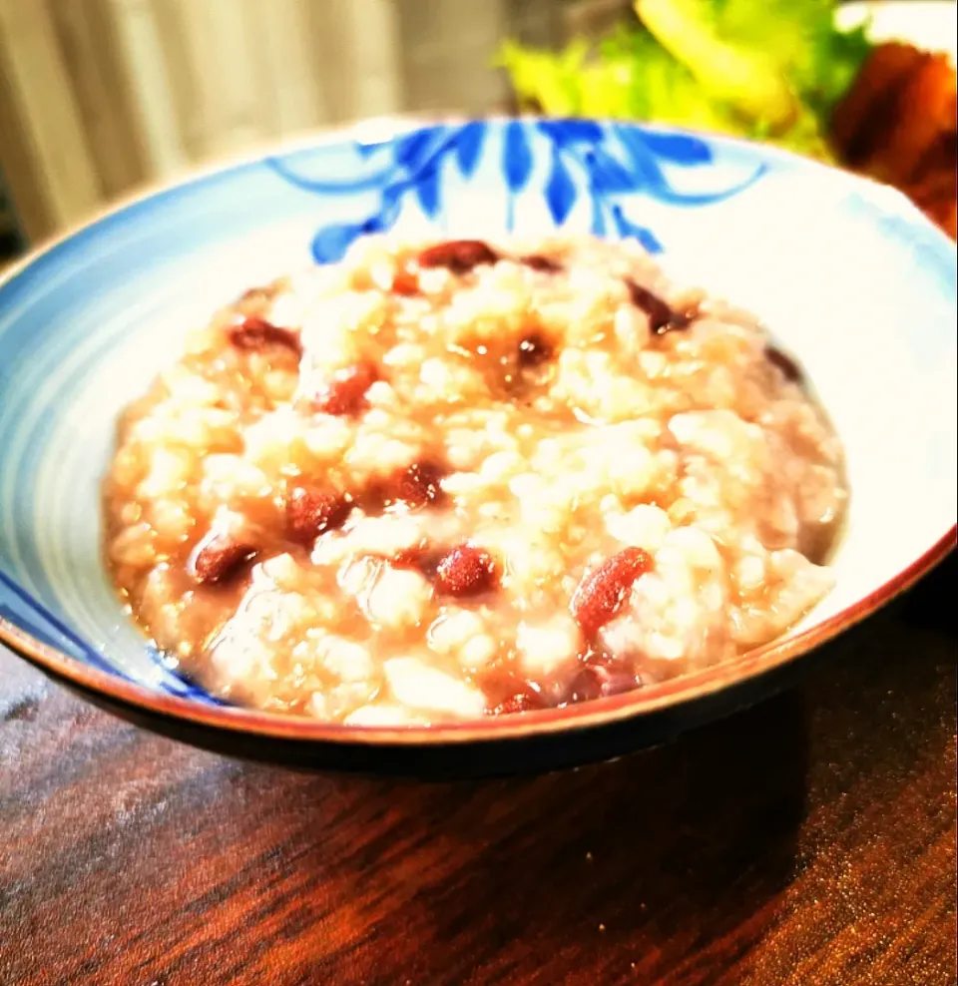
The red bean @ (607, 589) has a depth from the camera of 22.5 cm.
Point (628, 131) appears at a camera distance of 29.9 cm.
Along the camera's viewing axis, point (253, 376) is 26.7 cm out.
